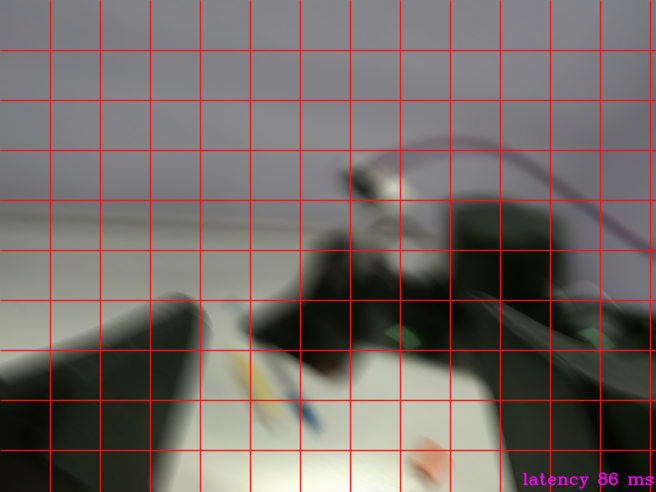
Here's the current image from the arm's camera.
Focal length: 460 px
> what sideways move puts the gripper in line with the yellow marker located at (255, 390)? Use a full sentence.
With respect to the gripper tips, the lateral displacement of the yellow marker located at (255, 390) is 10.6 cm to the left.
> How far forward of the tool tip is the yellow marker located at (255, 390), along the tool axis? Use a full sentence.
Only counting the approach direction, the yellow marker located at (255, 390) is forward of the fingertip plane by 13.5 cm.
